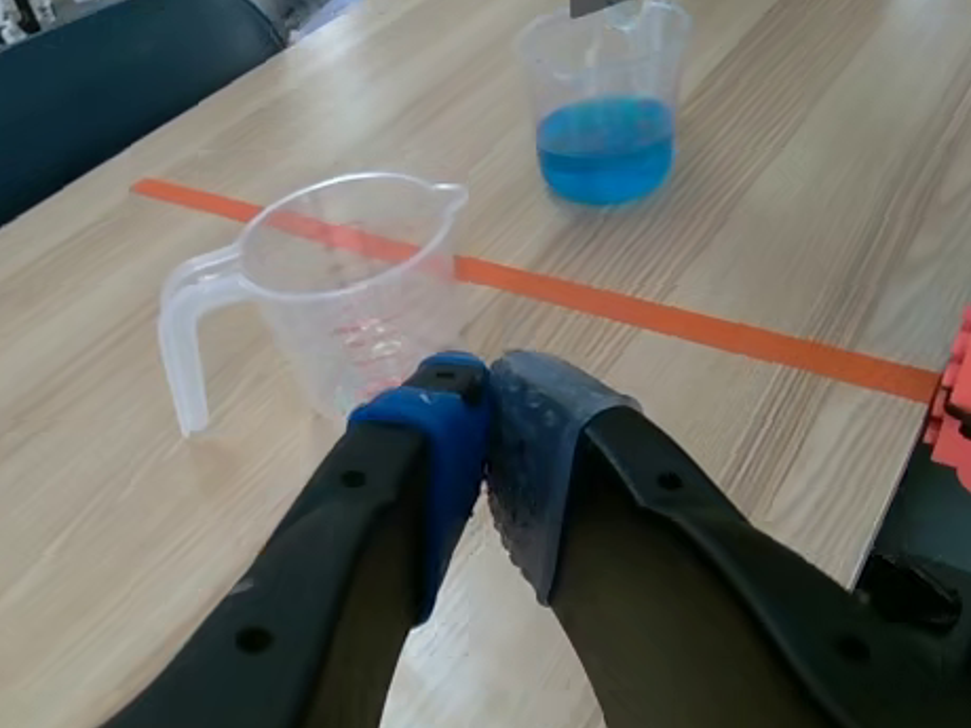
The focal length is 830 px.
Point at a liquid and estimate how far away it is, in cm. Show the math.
Pixel: (604, 148)
Opposite edges: (539, 150), (672, 150)
Size in pixels = 672 - 539 = 133 px
True size ≈ 7.3 cm
Depth = focal length * true size / size in pixels = 830 * 7.3 / 133 = 45.6 cm
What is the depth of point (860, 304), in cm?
37.7
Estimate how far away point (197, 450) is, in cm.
39.2
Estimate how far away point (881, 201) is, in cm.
43.0
